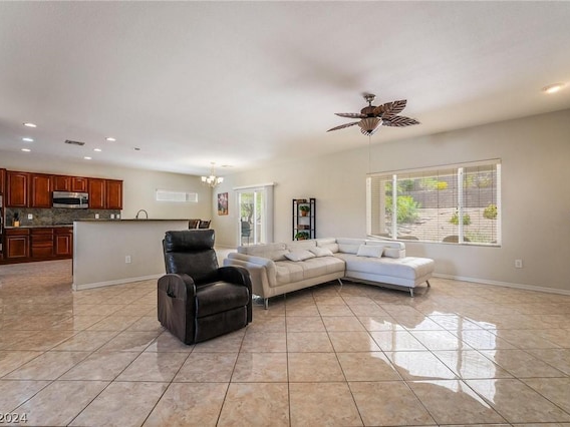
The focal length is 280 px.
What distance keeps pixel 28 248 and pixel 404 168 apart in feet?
29.3

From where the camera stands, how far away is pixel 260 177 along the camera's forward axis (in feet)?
28.6

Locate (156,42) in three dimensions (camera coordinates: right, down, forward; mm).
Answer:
(-1151, -1529, 2463)

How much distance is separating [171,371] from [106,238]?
343cm

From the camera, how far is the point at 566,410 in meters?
1.68

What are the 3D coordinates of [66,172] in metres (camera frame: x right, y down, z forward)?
(-6.05, -1.13, 7.66)

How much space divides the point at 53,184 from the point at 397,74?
337 inches

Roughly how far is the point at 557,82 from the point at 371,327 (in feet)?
11.8

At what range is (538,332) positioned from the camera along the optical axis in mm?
2777

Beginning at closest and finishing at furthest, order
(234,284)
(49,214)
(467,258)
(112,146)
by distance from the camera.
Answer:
1. (234,284)
2. (467,258)
3. (112,146)
4. (49,214)

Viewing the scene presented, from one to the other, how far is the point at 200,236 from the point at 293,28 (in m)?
2.39

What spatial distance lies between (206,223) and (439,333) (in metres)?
6.23

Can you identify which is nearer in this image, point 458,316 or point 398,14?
point 398,14

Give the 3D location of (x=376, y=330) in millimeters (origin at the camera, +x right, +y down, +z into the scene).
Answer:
(961, 1222, 2876)

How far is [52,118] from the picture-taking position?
14.3 feet

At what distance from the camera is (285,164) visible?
7.91m

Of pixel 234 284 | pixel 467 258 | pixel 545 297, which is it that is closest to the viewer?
pixel 234 284

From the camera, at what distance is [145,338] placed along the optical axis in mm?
2680

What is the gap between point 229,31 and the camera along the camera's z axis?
232cm

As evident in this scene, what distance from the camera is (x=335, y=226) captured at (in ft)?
22.1

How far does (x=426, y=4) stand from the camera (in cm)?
203

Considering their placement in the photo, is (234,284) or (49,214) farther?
(49,214)

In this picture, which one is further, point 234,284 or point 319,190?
point 319,190
